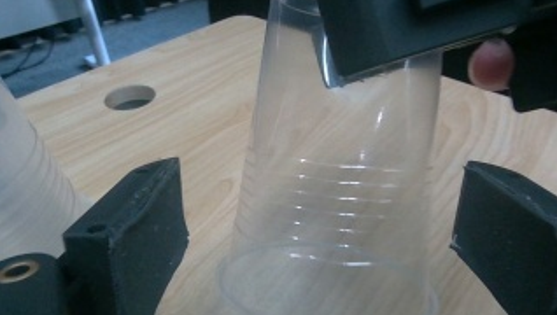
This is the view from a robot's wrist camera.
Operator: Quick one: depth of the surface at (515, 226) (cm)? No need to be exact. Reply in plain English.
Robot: The surface at (515, 226) is at a depth of 8 cm.
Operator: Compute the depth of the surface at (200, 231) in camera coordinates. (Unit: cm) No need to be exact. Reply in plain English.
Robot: From where the picture was taken, the surface at (200, 231) is about 25 cm away.
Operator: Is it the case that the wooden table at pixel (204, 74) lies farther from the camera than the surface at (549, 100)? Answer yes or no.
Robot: yes
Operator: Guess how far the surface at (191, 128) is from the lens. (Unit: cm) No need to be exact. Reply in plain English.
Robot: The distance from the camera to the surface at (191, 128) is 35 cm.
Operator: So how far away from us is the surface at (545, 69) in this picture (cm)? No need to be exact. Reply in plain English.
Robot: Measured from the camera, the surface at (545, 69) is 13 cm away.
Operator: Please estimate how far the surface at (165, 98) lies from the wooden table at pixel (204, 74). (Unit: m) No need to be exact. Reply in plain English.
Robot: The real-world distance between the surface at (165, 98) and the wooden table at pixel (204, 74) is approximately 0.06 m.
